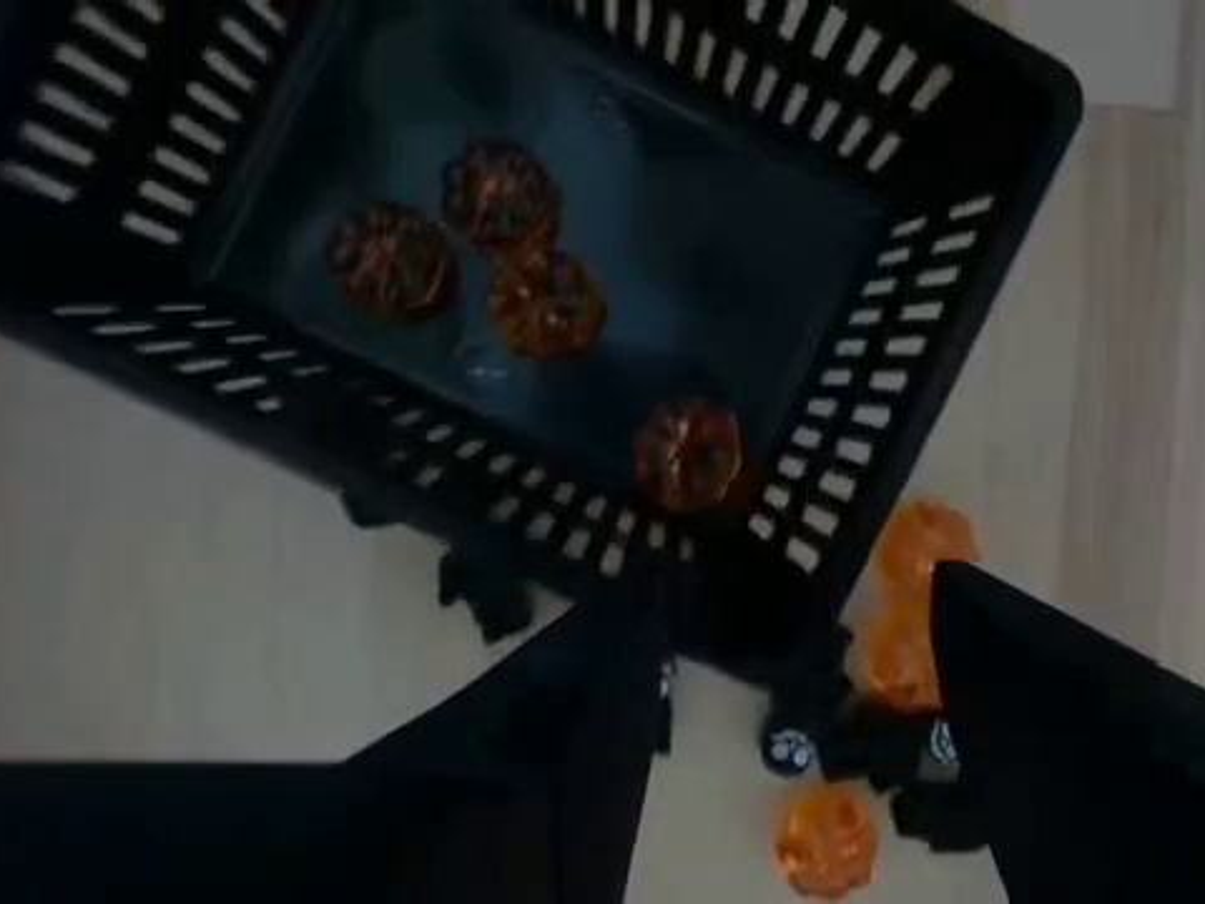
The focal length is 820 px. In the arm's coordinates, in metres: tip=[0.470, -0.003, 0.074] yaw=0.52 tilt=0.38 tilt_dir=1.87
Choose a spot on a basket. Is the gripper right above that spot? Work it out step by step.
Basket: pixel (799, 149)
Going straight down, the gripper lands at: (753, 557)
Error right in the image ≈ 0.012 m
Error up in the image ≈ 0.086 m
Image right, in the arm's axes = (cos(yaw), sin(yaw)) = (cos(0.52), sin(0.52)) = (0.868, 0.497)
Image up, in the arm's axes = (-sin(yaw), cos(yaw)) = (-0.497, 0.868)
Move = error right × image right + error up × image up = 0.012 × (0.868, 0.497) + 0.086 × (-0.497, 0.868) = (-0.032, 0.081) m
Target = tip + move = (0.470, -0.003) + (-0.032, 0.081) = (0.438, 0.078) m
Length of the move = √((-0.032)² + 0.081²) = 0.087 m
Lined up (within 0.02 m)? 0.087 ≥ 0.02, so no
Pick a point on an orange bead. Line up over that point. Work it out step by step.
Orange bead: pixel (827, 827)
Going straight down, the gripper lands at: (753, 557)
Error right in the image ≈ 0.020 m
Error up in the image ≈ -0.063 m
Image right, in the arm's axes = (cos(yaw), sin(yaw)) = (cos(0.52), sin(0.52)) = (0.868, 0.497)
Image up, in the arm's axes = (-sin(yaw), cos(yaw)) = (-0.497, 0.868)
Move = error right × image right + error up × image up = 0.020 × (0.868, 0.497) + (-0.063) × (-0.497, 0.868) = (0.049, -0.045) m
Target = tip + move = (0.470, -0.003) + (0.049, -0.045) = (0.519, -0.048) m
Length of the move = √(0.049² + (-0.045)²) = 0.067 m
Lined up before the move (within 0.02 m)? 0.067 ≥ 0.02, so no
